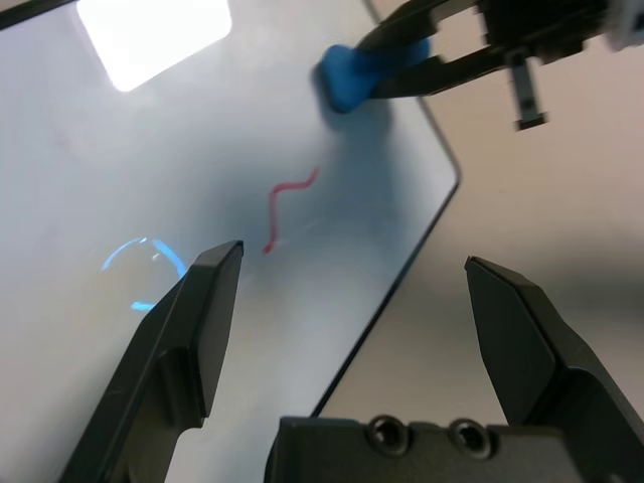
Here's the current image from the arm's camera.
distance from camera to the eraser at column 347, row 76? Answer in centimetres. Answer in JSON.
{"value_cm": 25.0}
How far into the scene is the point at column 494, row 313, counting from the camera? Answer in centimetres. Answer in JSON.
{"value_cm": 10.8}
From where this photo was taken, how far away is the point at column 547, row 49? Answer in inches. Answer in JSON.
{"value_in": 7.0}
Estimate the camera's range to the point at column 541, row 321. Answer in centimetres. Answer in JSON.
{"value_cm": 8.8}
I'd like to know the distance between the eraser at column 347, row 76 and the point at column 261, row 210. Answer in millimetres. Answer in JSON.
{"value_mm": 103}
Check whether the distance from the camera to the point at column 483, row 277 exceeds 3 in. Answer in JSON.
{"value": true}
